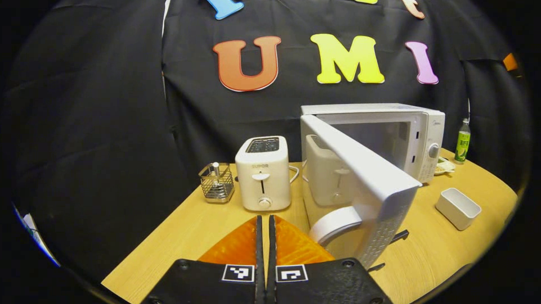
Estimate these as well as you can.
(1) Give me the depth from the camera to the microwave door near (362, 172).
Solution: around 11.2 centimetres
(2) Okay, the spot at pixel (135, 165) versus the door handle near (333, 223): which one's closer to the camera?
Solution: the door handle near (333, 223)
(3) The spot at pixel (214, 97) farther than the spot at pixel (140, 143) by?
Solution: around 12.7 centimetres
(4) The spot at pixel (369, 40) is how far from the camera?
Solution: around 62.6 centimetres
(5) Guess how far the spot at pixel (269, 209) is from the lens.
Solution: around 41.7 centimetres
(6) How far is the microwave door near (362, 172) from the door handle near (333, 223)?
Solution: around 4.9 centimetres
